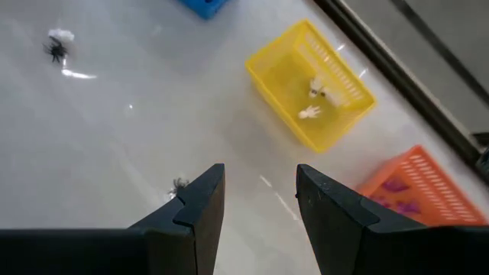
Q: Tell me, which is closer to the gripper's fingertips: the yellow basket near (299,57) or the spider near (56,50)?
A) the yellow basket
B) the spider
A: A
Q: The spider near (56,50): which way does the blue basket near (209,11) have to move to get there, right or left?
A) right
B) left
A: B
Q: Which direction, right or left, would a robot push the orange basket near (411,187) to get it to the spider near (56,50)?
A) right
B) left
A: B
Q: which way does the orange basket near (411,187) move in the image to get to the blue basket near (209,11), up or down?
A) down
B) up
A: B
